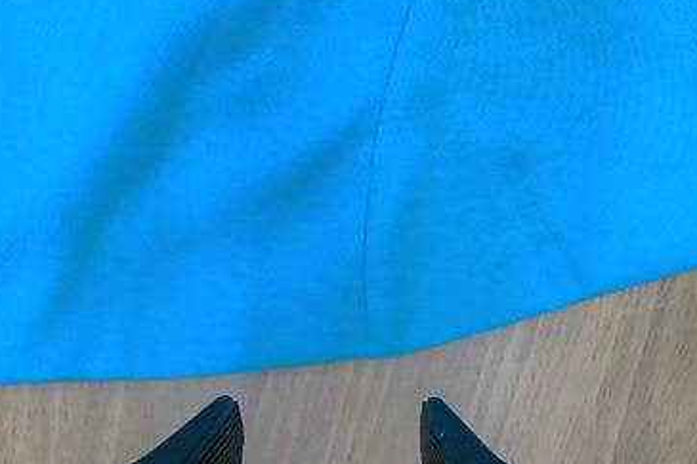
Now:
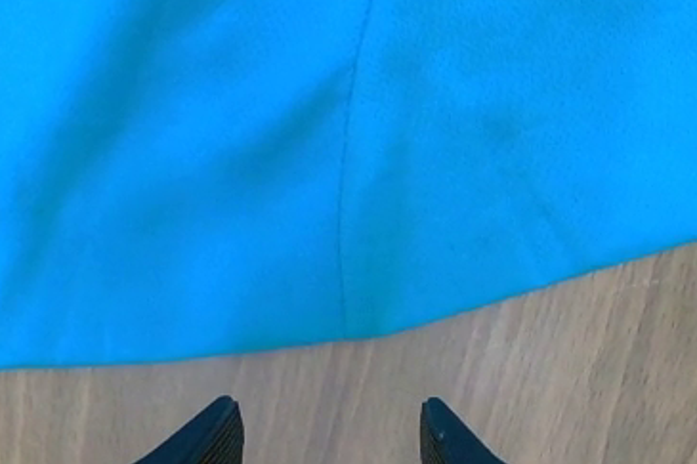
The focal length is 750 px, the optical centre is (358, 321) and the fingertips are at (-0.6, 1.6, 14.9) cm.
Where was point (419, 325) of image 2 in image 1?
[436, 345]
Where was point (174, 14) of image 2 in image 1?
[216, 55]
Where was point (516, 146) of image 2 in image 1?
[530, 178]
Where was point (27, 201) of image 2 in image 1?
[73, 225]
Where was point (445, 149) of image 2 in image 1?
[464, 181]
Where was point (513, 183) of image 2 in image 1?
[526, 213]
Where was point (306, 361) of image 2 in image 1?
[329, 378]
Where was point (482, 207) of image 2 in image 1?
[497, 235]
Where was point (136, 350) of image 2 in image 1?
[166, 366]
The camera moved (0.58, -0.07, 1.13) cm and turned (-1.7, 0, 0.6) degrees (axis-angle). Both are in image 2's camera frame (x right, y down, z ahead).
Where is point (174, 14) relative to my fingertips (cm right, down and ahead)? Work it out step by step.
Same point in image 1: (216, 55)
Lens distortion: small
With the camera's turn undone = (216, 55) rotated by (1.7, 0, -0.6) degrees = (212, 31)
Disparity in x = 212 − 174 = 38 px
Pixels from centre = 212 − 358 = -146 px
Depth = (focal length × move right − pixels from centre × move ahead) ÷ disparity = (750 × 0.58 − (-146) × 1.13) ÷ 38 = (435 − (-164.98)) ÷ 38 = 599.98 ÷ 38 = 15.8 cm
Right of the camera = (x − centre x) × depth ÷ focal length = (174 − 358) × 15.8 ÷ 750 = -3.9 cm
Down from the camera = (y − centre y) × depth ÷ focal length = (14 − 321) × 15.8 ÷ 750 = -6.5 cm
Offset = (right, down, depth) − fingertips = (-3.9, -6.5, 15.8) − (-0.6, 1.6, 14.9) = (-3.3, -8.1, 0.9) cm
Between the fingers? no
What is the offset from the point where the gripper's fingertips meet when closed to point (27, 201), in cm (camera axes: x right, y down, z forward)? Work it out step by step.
Same point in image 1: (73, 225)
Lens distortion: small
With the camera's turn undone = (73, 225) rotated by (1.7, 0, -0.6) degrees = (71, 205)
Disparity in x = 71 − 27 = 44 px
Pixels from centre = 71 − 358 = -287 px
Depth = (focal length × move right − pixels from centre × move ahead) ÷ disparity = (750 × 0.58 − (-287) × 1.13) ÷ 44 = (435 − (-324.31)) ÷ 44 = 759.31 ÷ 44 = 17.3 cm
Right of the camera = (x − centre x) × depth ÷ focal length = (27 − 358) × 17.3 ÷ 750 = -7.6 cm
Down from the camera = (y − centre y) × depth ÷ focal length = (201 − 321) × 17.3 ÷ 750 = -2.8 cm
Offset = (right, down, depth) − fingertips = (-7.6, -2.8, 17.3) − (-0.6, 1.6, 14.9) = (-7.0, -4.4, 2.4) cm
Between the fingers? no
